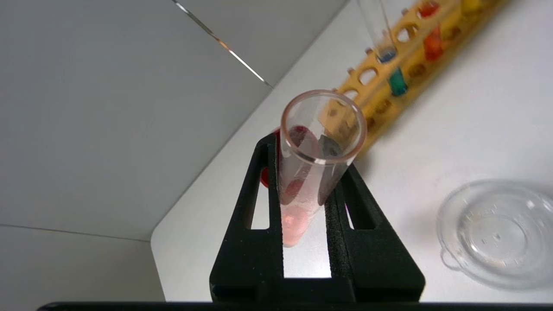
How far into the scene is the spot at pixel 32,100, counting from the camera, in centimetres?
About 33.7 centimetres from the camera.
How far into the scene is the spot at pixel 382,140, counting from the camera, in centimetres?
About 35.9 centimetres from the camera.
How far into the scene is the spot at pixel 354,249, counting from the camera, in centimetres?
About 7.5 centimetres from the camera.
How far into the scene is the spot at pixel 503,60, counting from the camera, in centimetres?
About 31.1 centimetres from the camera.
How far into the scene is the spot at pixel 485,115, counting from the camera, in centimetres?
About 30.3 centimetres from the camera.
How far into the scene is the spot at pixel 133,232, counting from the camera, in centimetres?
About 55.9 centimetres from the camera.
